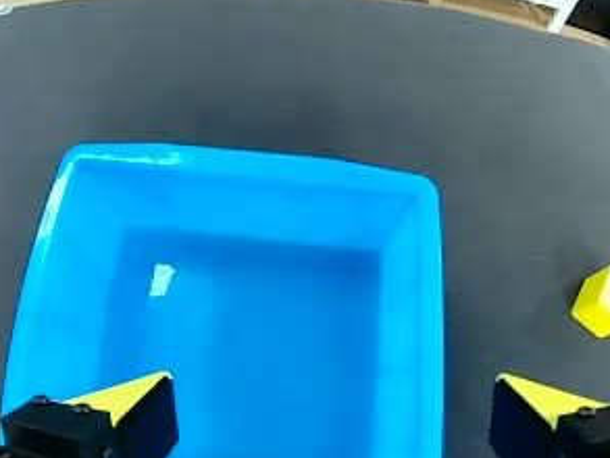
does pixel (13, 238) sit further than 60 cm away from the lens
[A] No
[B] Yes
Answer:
[A] No
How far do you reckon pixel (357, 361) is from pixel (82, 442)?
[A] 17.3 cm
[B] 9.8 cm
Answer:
[A] 17.3 cm
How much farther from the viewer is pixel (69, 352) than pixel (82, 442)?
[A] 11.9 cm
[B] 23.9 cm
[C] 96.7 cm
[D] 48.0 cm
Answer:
[A] 11.9 cm
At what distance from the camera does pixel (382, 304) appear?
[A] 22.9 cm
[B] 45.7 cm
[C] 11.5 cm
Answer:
[A] 22.9 cm
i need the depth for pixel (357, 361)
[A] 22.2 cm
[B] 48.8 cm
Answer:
[A] 22.2 cm
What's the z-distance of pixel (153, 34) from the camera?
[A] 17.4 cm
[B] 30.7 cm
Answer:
[B] 30.7 cm
